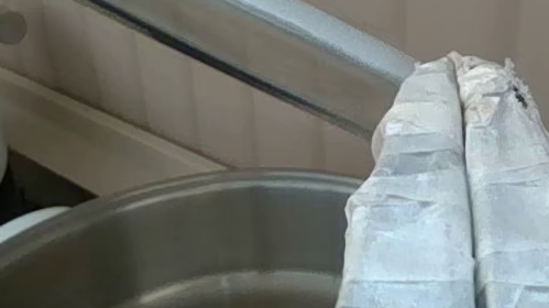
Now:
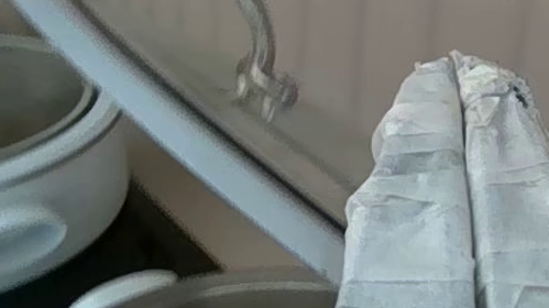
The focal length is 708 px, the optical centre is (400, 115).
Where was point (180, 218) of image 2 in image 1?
[74, 174]
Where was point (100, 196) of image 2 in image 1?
out of view
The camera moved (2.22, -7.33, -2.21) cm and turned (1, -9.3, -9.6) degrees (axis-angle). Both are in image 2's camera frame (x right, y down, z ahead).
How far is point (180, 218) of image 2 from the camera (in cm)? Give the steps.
Same point in image 1: (74, 174)
Lens distortion: small
Corrected for the turn = (74, 174) rotated by (-1, 9.3, 9.6) degrees = (198, 140)
Shift in y = 140 − 218 = -78 px
Pixels from centre = 140 − 115 = 25 px
Depth = (focal length × move down − pixels from centre × move ahead) / shift = (708 × (-7.33) − 25 × (-2.21)) / (-78) = (-5189.64 − (-55.25)) / (-78) = -5134.39 / (-78) = 65.8 cm
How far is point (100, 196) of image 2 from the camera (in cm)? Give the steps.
Same point in image 1: out of view, so can't triangulate
Depth ≈ 60.1 cm
